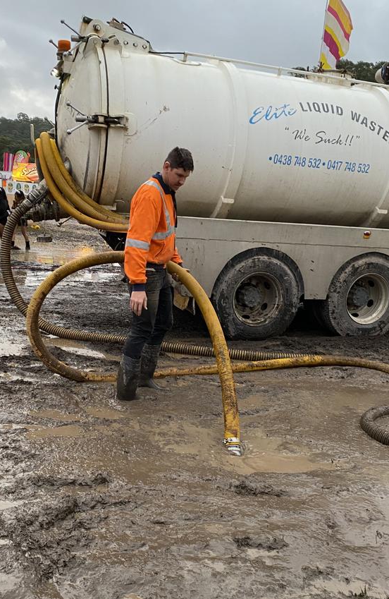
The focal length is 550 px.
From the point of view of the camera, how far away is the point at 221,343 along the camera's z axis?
4.19 metres

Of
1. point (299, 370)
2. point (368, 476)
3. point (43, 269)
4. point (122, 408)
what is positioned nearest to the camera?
point (368, 476)

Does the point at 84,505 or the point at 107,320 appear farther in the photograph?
the point at 107,320

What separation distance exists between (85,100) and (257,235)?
2353 millimetres

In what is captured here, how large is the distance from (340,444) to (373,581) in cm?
150

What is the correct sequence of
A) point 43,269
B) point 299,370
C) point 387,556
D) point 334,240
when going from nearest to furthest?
1. point 387,556
2. point 299,370
3. point 334,240
4. point 43,269

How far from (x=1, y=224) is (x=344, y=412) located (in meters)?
10.9

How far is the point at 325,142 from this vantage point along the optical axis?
6.41 m

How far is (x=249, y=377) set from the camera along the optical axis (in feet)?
17.3

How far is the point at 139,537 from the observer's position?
258 cm

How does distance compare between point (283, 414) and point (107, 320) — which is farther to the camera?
point (107, 320)

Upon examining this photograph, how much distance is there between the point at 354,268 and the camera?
686 centimetres

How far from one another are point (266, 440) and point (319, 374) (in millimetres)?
1817

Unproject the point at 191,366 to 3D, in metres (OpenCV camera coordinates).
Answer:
(-0.03, 0.68, 5.50)

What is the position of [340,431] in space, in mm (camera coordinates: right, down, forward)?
(1107, 998, 4099)

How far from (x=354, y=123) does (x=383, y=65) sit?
6.86 ft

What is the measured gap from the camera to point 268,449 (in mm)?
3701

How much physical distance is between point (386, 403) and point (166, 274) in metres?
2.23

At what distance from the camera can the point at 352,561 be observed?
251 centimetres

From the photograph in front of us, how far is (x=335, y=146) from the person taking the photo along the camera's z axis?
6.46 metres

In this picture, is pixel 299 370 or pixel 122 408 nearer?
pixel 122 408

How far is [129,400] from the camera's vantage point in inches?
174

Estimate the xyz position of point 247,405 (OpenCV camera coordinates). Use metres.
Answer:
(0.44, 0.89, 4.55)
